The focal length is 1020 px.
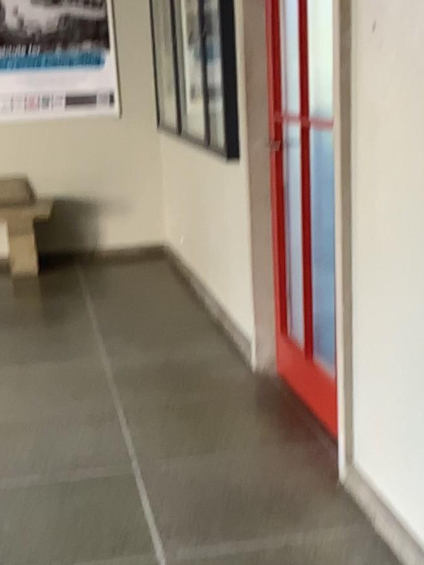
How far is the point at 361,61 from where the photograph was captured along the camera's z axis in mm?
2811

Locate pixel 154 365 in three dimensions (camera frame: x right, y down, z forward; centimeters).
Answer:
(-26, 38, 461)

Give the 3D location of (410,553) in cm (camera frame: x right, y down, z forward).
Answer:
(54, 74, 274)

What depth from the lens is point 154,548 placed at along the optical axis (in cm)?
291

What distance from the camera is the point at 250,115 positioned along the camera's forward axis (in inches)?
163

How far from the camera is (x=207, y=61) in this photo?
15.8 feet

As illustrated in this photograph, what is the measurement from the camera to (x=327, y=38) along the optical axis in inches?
134

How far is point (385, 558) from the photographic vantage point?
9.16 ft

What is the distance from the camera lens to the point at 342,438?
10.5ft

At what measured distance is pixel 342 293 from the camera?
120 inches

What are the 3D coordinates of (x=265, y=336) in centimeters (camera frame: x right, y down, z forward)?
(22, 23, 431)

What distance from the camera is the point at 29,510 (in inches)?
126
